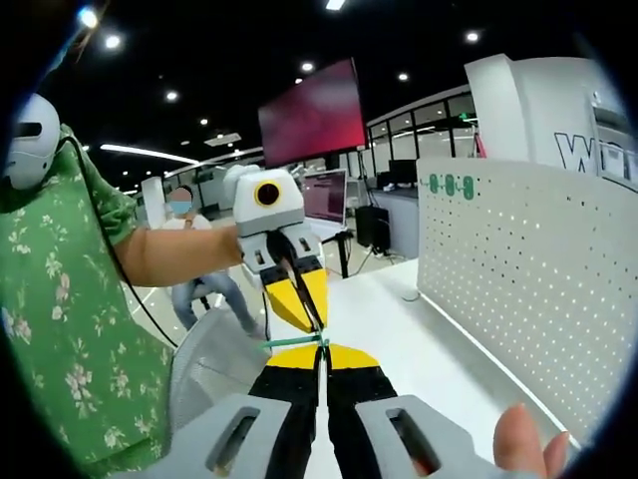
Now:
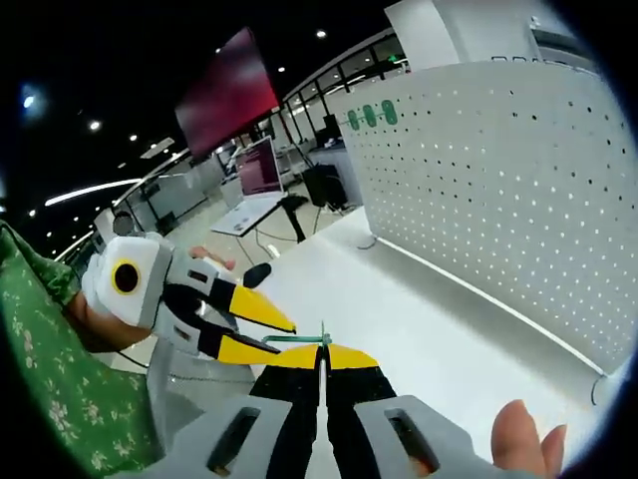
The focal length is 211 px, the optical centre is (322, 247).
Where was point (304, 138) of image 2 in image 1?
[364, 174]
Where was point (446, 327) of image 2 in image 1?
[462, 386]
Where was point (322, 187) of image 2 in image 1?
[371, 228]
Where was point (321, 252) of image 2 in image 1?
[367, 293]
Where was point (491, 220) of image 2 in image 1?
[526, 301]
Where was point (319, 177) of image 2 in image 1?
[371, 218]
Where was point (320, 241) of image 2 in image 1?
[367, 283]
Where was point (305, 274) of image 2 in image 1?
[348, 309]
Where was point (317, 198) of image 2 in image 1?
[362, 237]
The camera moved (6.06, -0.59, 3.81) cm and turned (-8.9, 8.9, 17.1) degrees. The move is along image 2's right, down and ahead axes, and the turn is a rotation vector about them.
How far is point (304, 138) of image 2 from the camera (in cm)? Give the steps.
In image 1: (364, 174)
Lens distortion: too large to triangulate
Estimated depth ~ 513.4 cm
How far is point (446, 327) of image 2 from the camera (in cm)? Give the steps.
In image 1: (462, 386)
Lens distortion: too large to triangulate
Estimated depth ~ 28.9 cm
